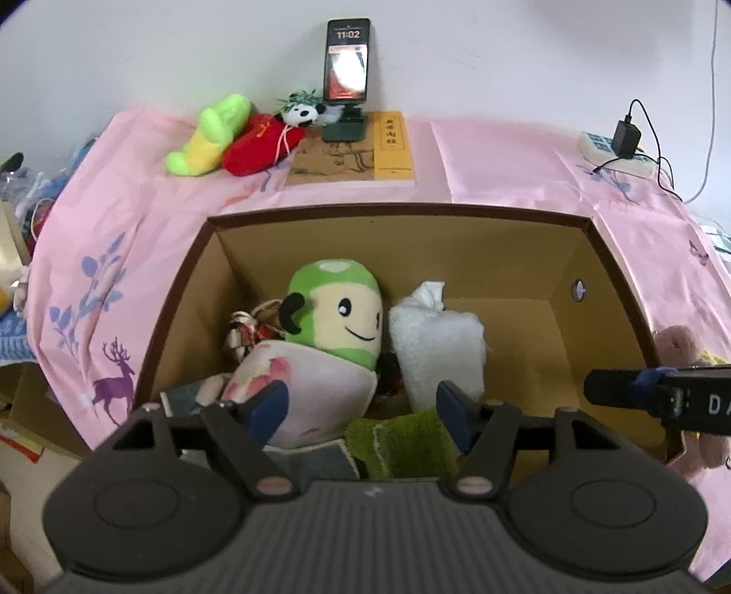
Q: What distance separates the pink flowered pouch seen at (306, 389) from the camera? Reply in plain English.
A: The estimated depth of the pink flowered pouch seen at (306, 389) from the camera is 19.5 centimeters.
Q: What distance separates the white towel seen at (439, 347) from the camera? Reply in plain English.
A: The estimated depth of the white towel seen at (439, 347) from the camera is 23.2 centimeters.
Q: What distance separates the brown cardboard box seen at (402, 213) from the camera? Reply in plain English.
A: The estimated depth of the brown cardboard box seen at (402, 213) from the camera is 25.2 centimeters.
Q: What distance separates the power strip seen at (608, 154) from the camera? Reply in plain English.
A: The estimated depth of the power strip seen at (608, 154) from the camera is 48.8 centimeters.
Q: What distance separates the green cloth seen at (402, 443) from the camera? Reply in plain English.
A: The estimated depth of the green cloth seen at (402, 443) from the camera is 19.2 centimeters.
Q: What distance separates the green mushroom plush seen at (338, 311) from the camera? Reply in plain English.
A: The estimated depth of the green mushroom plush seen at (338, 311) from the camera is 23.3 centimeters.
